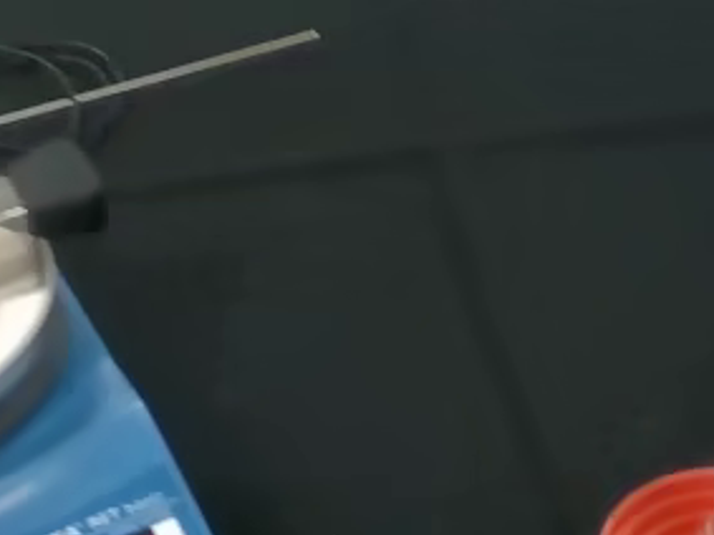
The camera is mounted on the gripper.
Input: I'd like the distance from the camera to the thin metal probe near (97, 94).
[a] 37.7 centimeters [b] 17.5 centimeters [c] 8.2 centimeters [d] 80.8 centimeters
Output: d
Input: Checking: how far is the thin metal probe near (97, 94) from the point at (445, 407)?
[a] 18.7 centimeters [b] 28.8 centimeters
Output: b
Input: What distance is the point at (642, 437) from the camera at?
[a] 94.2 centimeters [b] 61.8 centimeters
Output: b
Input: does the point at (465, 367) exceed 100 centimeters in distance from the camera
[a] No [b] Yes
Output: a
